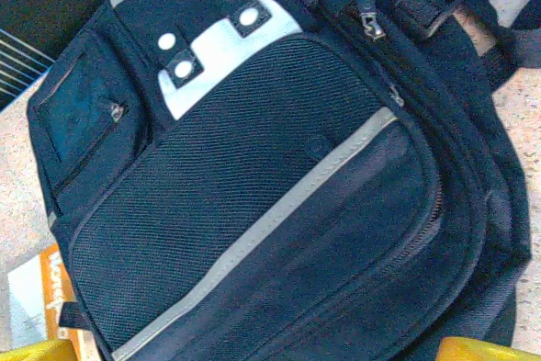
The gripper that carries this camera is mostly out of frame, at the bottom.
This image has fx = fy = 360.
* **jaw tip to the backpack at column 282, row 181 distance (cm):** 12
